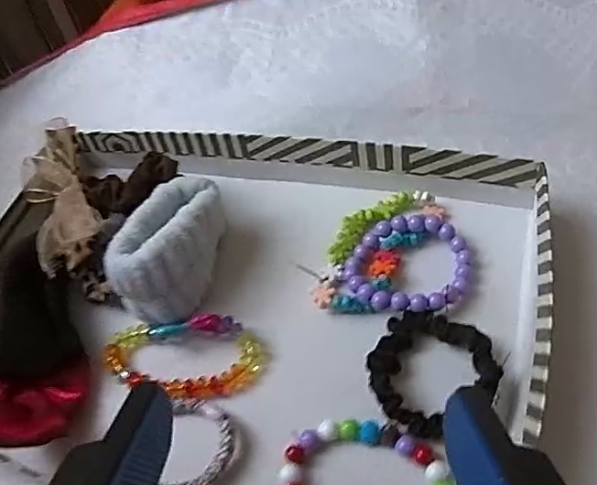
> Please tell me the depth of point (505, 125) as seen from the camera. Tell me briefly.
Approximately 13.4 inches.
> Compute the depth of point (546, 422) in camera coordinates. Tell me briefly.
It's roughly 8.9 inches from the lens.
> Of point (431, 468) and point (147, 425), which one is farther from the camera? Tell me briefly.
Point (431, 468), by depth.
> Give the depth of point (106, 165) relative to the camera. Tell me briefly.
It's roughly 15.8 inches from the lens.
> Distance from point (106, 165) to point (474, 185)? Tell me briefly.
Estimated: 10.3 inches.
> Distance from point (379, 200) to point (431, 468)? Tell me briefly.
Close to 6.5 inches.
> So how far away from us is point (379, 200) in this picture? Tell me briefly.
Somewhere near 13.1 inches.
